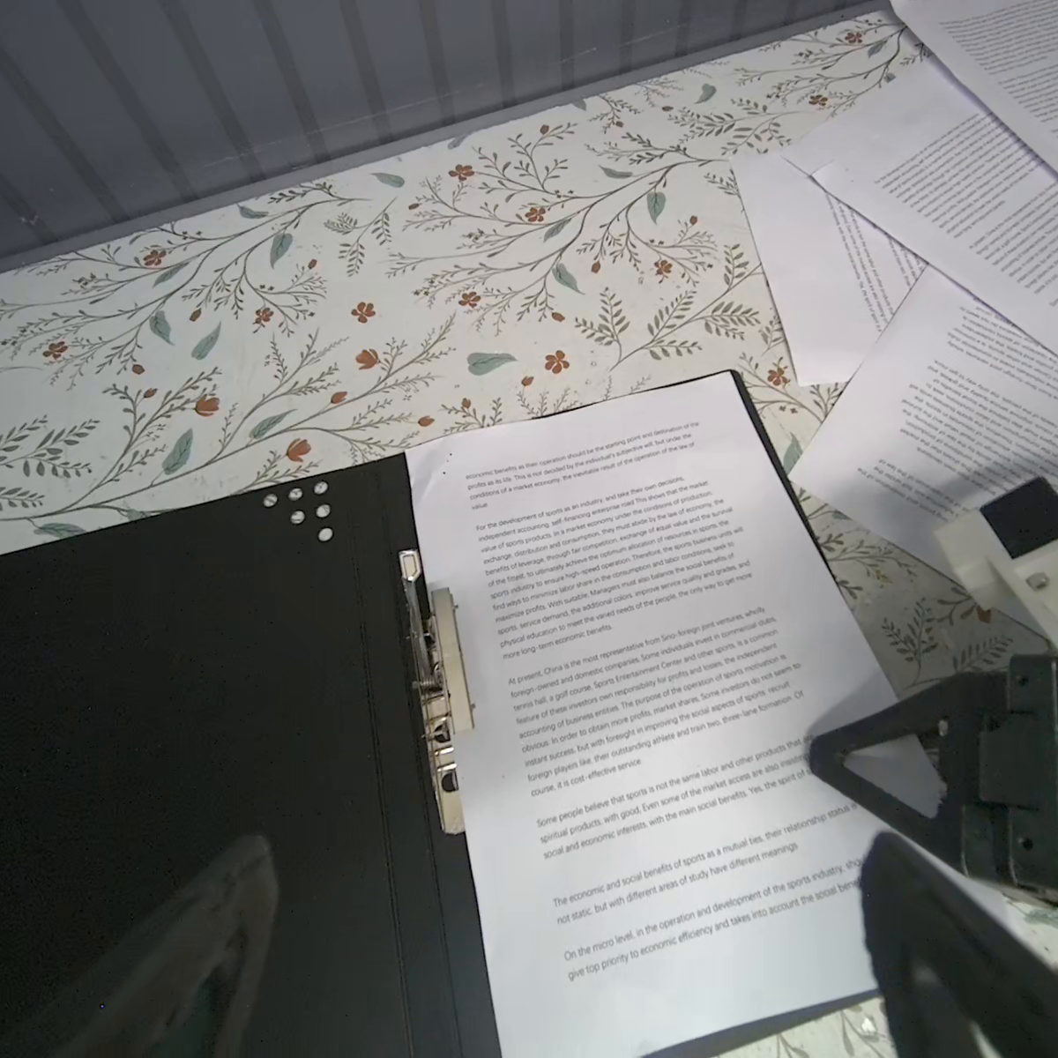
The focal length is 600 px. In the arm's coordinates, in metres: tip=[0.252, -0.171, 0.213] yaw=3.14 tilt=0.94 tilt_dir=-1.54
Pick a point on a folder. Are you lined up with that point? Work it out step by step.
Folder: at (130, 750)
Going straight down, the gripper lands at: (580, 862)
Offset right in the picture ~ -0.225 m
Offset up in the picture ~ 0.050 m
Picture right, in the arm's axes = (cos(yaw), sin(yaw)) = (cos(3.14), sin(3.14)) = (-1.000, 0.002)
Picture up, in the arm's axes = (-sin(yaw), cos(yaw)) = (-0.002, -1.000)
Move = offset right * picture right + offset up * picture up = -0.225 * (-1.000, 0.002) + 0.050 * (-0.002, -1.000) = (0.225, -0.050) m
Target = tip + move = (0.252, -0.171) + (0.225, -0.050) = (0.477, -0.221) m
Distance to move = sqrt(0.225**2 + (-0.050)**2) = 0.230 m
Lined up (within 0.02 m)? 0.230 >= 0.02, so no
